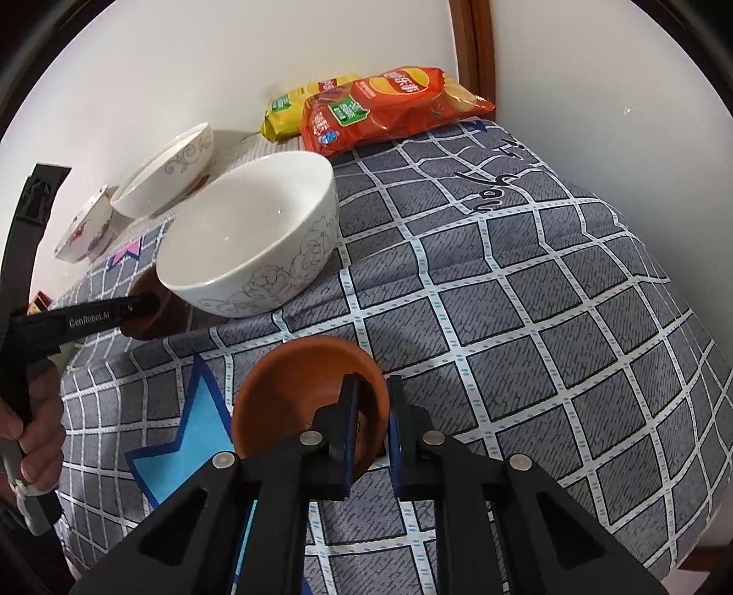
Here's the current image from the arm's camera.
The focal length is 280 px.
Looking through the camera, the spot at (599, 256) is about 0.137 meters away.
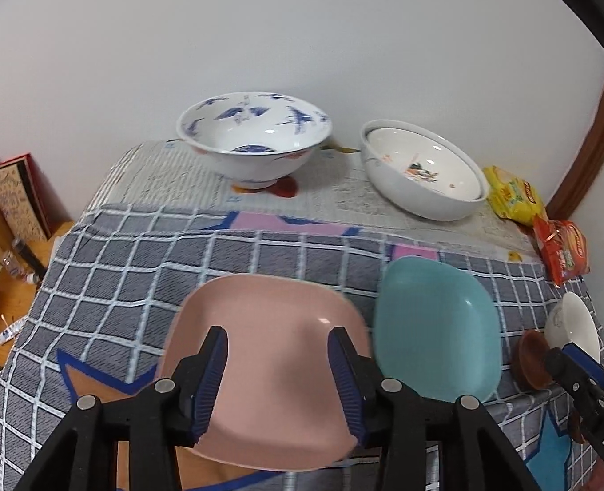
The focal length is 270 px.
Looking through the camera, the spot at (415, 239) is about 0.301 meters away.
